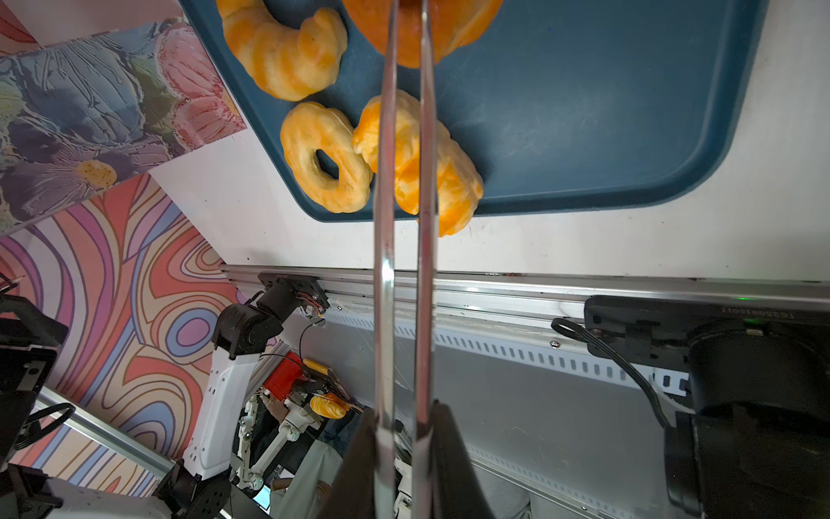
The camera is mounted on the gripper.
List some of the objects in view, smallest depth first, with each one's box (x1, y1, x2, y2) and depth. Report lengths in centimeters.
1. blue tray: [181, 0, 766, 222], 18.5 cm
2. croissant: [352, 90, 483, 237], 21.3 cm
3. croissant: [217, 0, 347, 101], 22.1 cm
4. floral picture: [0, 18, 245, 235], 26.5 cm

